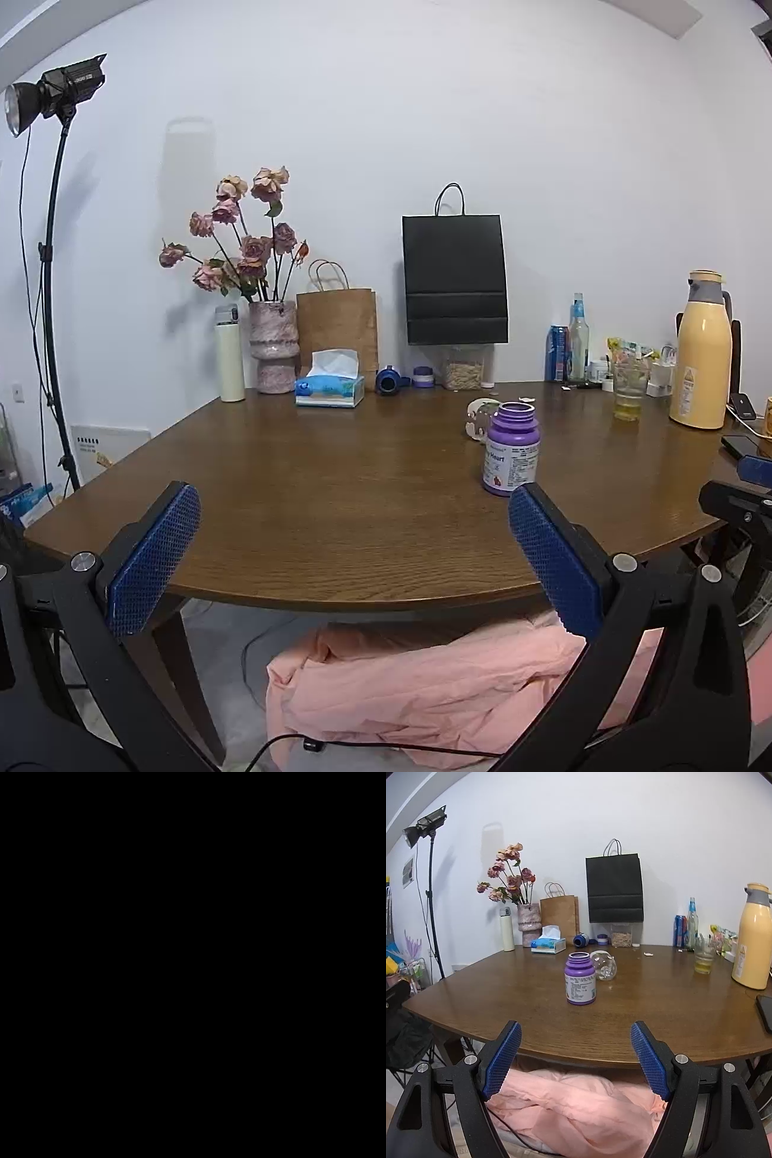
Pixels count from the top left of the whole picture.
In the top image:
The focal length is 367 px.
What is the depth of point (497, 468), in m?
0.380
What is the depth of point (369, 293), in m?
0.935
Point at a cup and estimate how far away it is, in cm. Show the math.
Location: (479, 418)
Endpoints: (469, 438), (487, 397)
Span in the image = sqrt((487 - 469)^2 + (438 - 397)^2) = 45 px
Physical span: about 7.0 cm
Distance = focal length * physical span / span in the image = 367 * 7.0 / 45 = 57.1 cm
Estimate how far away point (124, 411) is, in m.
1.086
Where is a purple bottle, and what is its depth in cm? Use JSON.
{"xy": [511, 449], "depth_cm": 36.7}
